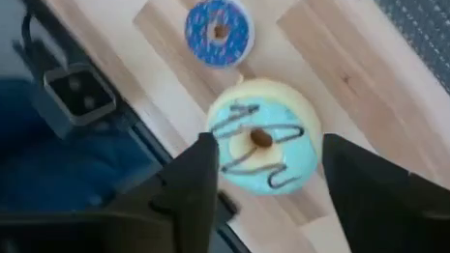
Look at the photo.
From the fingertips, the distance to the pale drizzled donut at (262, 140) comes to 0.11 m.
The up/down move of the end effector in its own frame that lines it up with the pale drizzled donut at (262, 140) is 0.05 m down.
